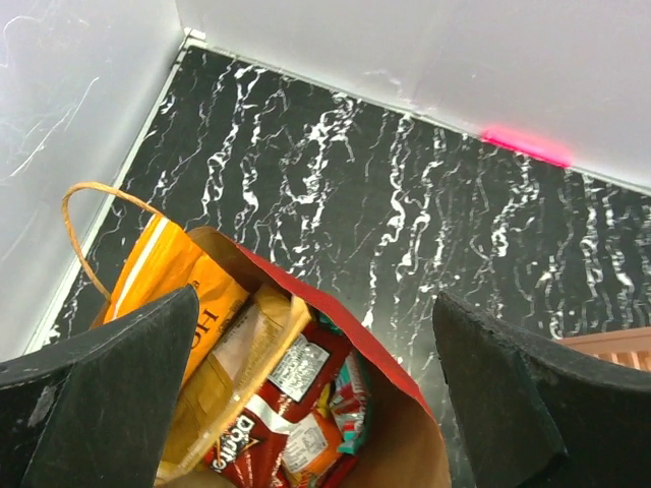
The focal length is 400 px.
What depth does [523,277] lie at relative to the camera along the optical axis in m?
0.605

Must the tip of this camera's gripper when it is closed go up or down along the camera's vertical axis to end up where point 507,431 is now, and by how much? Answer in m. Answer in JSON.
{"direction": "down", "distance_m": 0.024}

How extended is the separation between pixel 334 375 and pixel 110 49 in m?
0.467

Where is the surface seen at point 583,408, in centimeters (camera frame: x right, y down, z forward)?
(4.3, 2.6, 6.4)

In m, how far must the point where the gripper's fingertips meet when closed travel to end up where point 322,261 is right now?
0.414

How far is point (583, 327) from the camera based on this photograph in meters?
0.593

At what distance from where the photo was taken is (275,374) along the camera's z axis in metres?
0.361

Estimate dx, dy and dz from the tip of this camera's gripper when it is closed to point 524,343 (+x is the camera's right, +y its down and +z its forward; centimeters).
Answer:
(5.0, 0.4, -5.7)

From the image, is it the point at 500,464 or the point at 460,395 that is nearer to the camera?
the point at 500,464

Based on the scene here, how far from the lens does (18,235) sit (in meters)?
0.427

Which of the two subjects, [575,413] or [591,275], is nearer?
[575,413]

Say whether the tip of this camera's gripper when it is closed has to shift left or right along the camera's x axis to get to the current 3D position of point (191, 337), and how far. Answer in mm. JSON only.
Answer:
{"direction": "left", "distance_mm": 44}

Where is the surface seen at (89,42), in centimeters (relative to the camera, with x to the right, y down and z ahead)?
(-25.6, -22.9, 44.0)

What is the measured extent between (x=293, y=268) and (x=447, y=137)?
13.64 inches

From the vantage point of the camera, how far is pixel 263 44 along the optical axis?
0.634m

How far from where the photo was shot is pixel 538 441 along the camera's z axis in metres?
0.077

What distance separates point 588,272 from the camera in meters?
0.625

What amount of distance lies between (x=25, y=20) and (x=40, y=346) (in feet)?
1.158

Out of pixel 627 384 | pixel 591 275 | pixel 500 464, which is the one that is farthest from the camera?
pixel 591 275

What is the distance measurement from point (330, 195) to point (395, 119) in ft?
0.608

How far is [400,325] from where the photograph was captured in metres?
0.551

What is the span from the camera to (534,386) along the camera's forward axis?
7.9 centimetres

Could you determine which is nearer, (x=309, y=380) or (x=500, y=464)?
(x=500, y=464)

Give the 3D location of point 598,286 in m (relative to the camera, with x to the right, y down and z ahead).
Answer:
(0.441, 0.062, 0.620)

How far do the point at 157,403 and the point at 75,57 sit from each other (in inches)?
18.00

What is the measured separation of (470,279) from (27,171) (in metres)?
0.573

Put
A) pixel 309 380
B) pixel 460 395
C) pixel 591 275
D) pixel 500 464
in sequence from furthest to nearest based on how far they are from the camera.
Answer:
1. pixel 591 275
2. pixel 309 380
3. pixel 460 395
4. pixel 500 464
